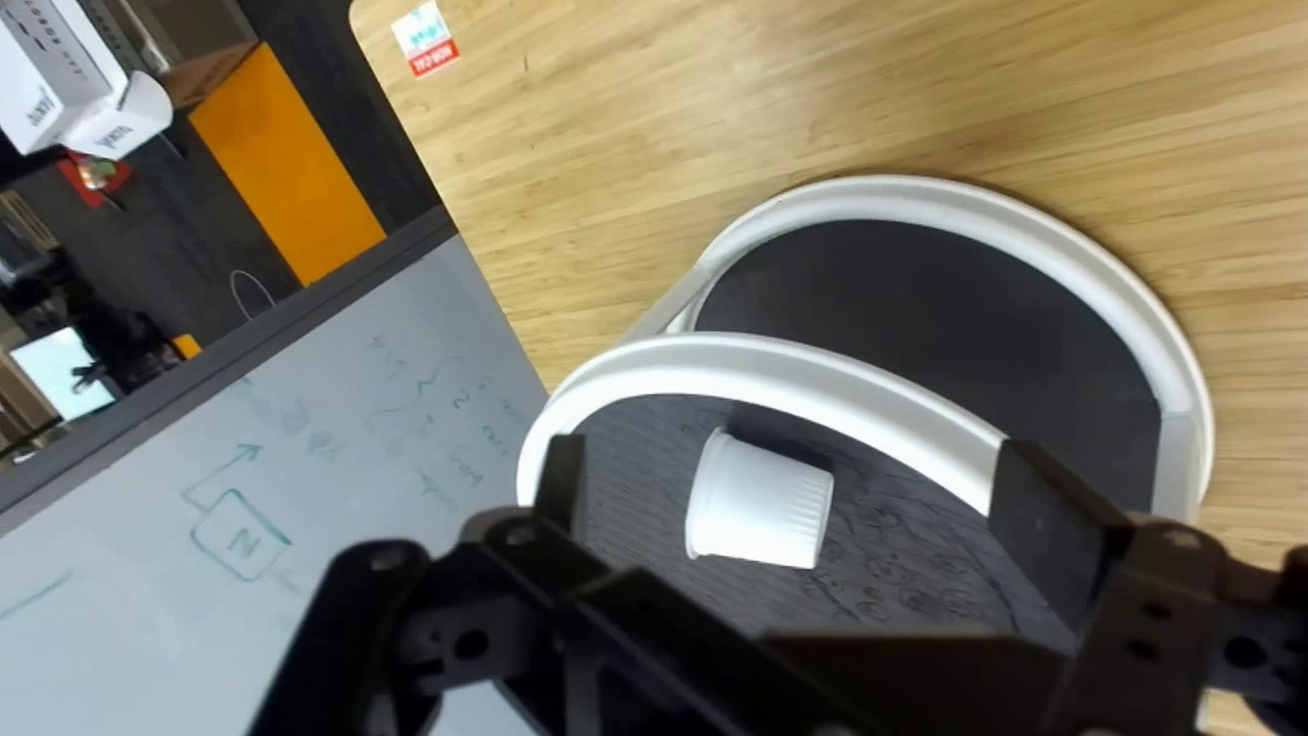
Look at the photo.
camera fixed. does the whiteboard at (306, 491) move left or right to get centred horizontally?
right
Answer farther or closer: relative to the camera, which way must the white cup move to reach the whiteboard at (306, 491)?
farther
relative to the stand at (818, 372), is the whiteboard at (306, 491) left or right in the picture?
left
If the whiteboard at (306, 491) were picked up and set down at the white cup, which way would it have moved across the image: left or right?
right
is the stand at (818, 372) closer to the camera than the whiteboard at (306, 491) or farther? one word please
closer
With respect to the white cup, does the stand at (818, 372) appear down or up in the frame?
up
